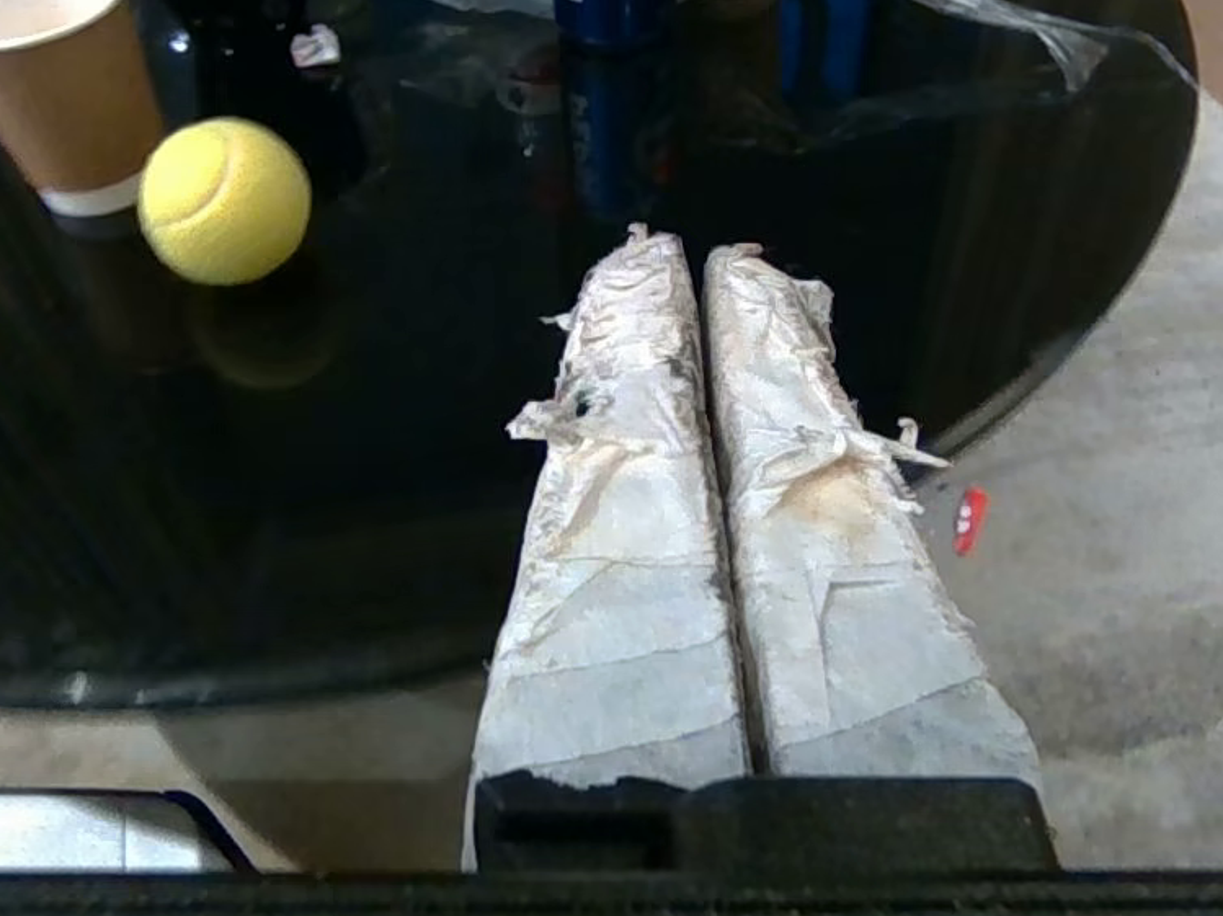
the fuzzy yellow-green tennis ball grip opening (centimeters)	6.3
